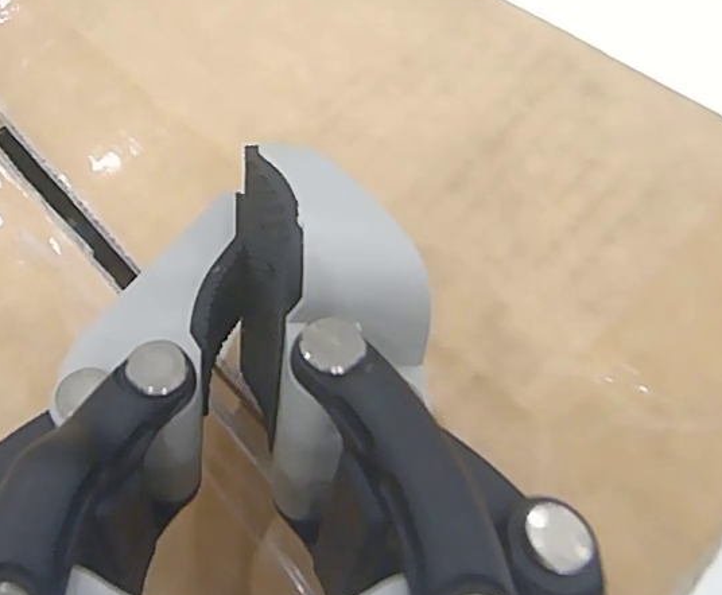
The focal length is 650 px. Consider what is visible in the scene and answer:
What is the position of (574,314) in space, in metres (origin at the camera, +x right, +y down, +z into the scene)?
(0.044, 0.004, 0.148)

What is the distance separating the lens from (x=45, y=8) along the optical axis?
18.2cm

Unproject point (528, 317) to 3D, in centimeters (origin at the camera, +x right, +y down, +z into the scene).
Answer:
(3.4, 0.4, 14.8)

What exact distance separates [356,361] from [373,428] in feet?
0.034

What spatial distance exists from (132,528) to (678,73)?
358 millimetres

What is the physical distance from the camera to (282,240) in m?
0.106

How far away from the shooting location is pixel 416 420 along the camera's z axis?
0.083m

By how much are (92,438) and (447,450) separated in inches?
1.64

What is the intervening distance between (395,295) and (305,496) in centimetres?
3.2

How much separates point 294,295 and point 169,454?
3.0 centimetres

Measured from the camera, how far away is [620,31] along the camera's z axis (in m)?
0.359

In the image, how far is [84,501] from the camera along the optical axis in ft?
0.230

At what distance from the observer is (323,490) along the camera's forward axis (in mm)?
94

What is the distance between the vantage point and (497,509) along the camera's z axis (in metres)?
0.082

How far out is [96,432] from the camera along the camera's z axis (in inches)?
2.98

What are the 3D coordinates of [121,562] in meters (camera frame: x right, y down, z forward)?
(-0.030, 0.033, 0.080)

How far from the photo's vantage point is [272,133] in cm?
16.5

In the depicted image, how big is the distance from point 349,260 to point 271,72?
9.5 cm
